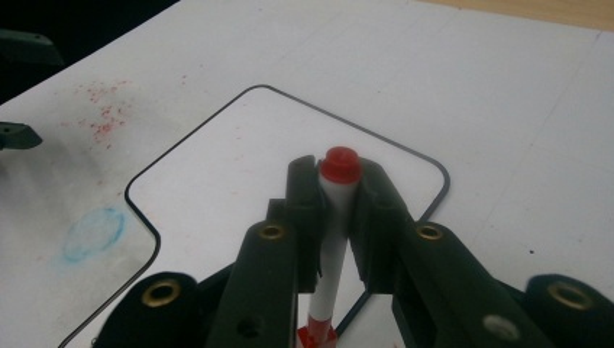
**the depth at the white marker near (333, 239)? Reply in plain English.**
97 mm from the camera.

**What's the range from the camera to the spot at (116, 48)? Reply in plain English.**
That's 428 mm.

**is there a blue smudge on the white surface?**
yes, there's a blue smudge on the left side of the surface.

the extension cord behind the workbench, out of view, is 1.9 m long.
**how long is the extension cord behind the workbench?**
the extension cord is 1.9 m long.

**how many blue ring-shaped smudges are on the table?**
there is one blue ring-shaped smudge.

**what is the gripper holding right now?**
it's holding a white marker with a red end.

